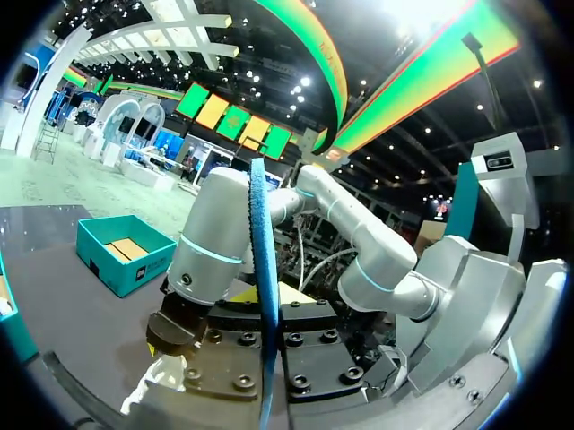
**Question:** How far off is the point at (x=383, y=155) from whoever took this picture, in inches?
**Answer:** 245.4 in

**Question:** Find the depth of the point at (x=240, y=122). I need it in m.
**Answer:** 6.572 m

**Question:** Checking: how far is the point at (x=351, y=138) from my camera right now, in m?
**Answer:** 5.638 m

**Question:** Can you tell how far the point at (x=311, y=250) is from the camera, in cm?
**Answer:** 236.5 cm

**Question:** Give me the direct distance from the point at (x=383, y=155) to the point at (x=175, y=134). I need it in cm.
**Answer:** 806.3 cm

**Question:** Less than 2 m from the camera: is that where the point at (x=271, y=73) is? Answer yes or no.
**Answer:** No

